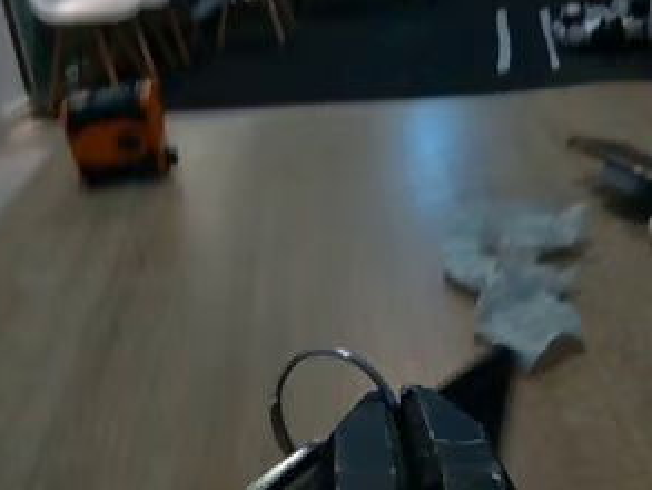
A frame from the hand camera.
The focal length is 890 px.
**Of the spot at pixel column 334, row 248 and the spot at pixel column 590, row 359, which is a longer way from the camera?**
spot at pixel column 334, row 248

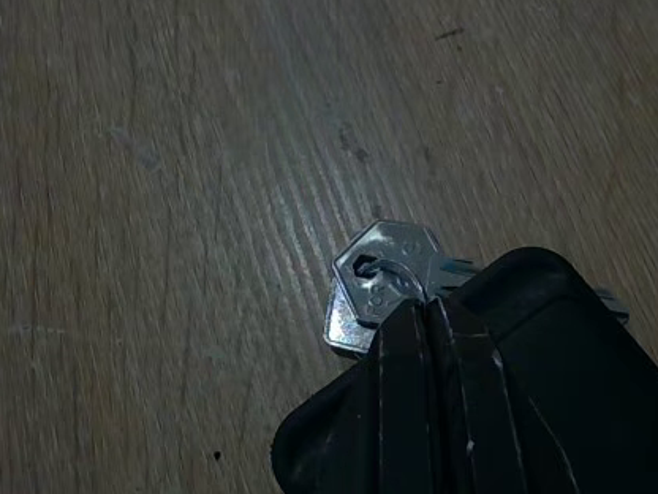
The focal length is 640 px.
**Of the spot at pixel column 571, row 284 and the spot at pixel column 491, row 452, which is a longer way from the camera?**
spot at pixel column 571, row 284

